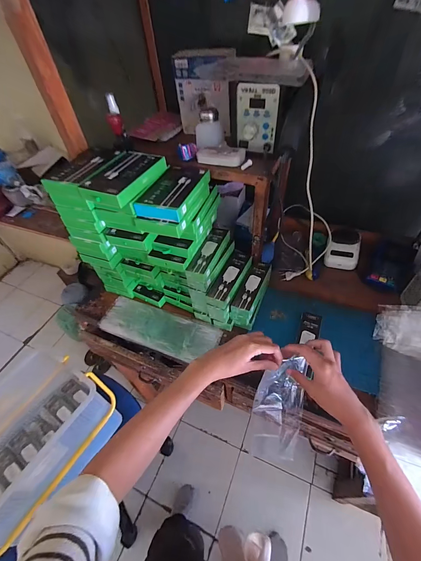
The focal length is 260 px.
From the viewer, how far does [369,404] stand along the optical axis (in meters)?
0.491

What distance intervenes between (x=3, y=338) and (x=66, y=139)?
1.453 metres

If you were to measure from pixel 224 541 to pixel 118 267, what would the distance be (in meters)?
0.550

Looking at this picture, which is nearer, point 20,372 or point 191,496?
point 20,372

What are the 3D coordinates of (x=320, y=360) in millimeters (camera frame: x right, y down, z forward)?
(168, 122, 390)

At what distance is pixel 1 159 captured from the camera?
3.346 feet

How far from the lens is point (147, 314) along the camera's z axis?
66.4 centimetres

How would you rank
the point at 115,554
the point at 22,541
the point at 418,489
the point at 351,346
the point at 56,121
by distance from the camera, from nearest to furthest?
1. the point at 22,541
2. the point at 418,489
3. the point at 56,121
4. the point at 351,346
5. the point at 115,554

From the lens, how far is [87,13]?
649 millimetres

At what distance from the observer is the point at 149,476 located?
104.0cm

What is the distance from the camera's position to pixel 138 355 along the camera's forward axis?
61.1 cm

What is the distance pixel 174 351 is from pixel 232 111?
0.527 meters

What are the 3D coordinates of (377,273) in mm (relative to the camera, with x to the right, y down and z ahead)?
(422, -17, 649)

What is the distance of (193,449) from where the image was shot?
1094 mm

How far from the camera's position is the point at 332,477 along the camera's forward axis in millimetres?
1006

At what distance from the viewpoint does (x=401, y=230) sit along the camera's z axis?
715mm

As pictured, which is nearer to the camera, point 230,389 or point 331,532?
point 230,389

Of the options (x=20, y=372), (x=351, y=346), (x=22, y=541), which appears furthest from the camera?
(x=20, y=372)

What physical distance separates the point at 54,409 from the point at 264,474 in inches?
33.40

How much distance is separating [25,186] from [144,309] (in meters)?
0.738

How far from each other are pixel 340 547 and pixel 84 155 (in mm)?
1432

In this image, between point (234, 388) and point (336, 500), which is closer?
point (234, 388)

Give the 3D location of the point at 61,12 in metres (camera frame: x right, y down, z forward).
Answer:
(-0.361, -0.648, 0.620)
